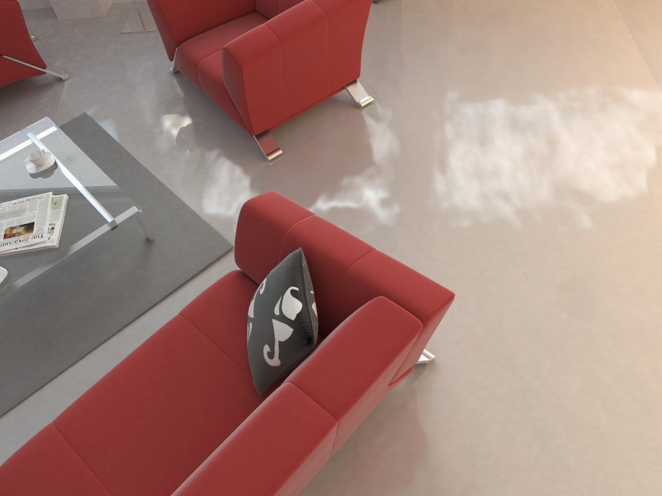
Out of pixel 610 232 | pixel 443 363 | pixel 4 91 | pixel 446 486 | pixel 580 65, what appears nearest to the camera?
pixel 446 486

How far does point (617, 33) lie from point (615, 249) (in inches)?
75.1

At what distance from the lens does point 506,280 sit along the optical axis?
2743 mm

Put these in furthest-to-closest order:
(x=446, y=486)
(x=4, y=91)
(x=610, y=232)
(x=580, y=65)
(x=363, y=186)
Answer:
(x=4, y=91), (x=580, y=65), (x=363, y=186), (x=610, y=232), (x=446, y=486)

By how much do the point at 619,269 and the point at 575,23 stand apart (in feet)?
7.01

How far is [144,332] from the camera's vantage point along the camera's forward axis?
2746 mm

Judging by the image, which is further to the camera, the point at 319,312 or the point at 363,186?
the point at 363,186

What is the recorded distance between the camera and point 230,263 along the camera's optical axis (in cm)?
296

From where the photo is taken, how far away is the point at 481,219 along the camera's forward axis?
2.99 meters

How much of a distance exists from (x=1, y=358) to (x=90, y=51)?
8.58 ft

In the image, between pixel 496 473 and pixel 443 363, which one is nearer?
pixel 496 473

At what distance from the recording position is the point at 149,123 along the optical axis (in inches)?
148

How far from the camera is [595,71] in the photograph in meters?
3.66

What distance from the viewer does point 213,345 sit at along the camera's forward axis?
2.22 metres

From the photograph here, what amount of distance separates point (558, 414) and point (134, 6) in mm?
4400

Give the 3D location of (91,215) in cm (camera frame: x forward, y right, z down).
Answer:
(285, -119, -16)

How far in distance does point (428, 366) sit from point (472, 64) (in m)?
2.24

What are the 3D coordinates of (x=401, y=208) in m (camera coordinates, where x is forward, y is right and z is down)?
(3.09, 0.38, -0.21)

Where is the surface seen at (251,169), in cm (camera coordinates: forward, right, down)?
(338, -47, -46)

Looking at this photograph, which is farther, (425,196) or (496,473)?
(425,196)

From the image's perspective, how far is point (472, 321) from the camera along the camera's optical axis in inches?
103

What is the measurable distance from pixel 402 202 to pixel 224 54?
123 centimetres

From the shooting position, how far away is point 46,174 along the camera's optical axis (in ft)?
10.1
